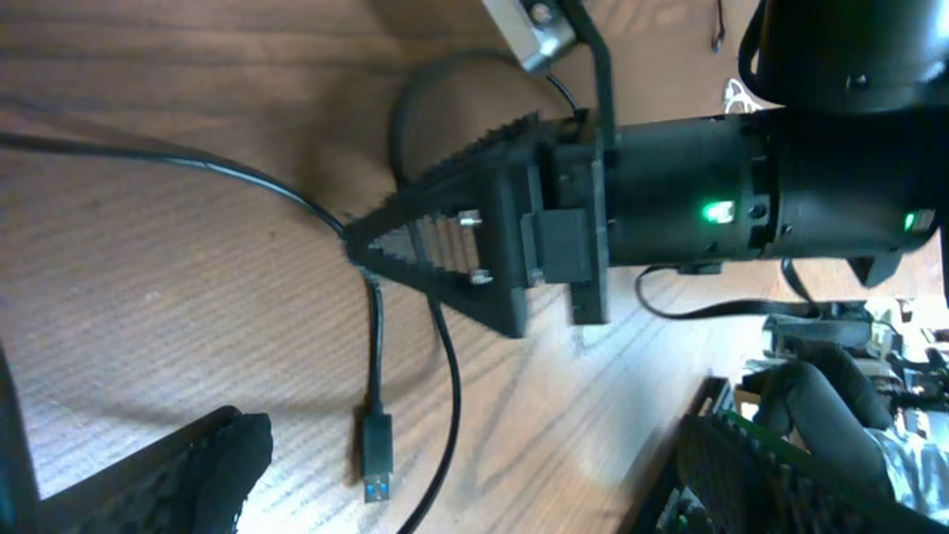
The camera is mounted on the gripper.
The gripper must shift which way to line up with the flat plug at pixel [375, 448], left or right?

Left for the flat plug at pixel [375, 448].

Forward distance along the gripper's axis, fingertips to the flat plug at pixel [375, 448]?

Still 9.5cm.

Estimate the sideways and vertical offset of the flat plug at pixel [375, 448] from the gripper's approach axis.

Move 4.8cm left and 10.4cm down.

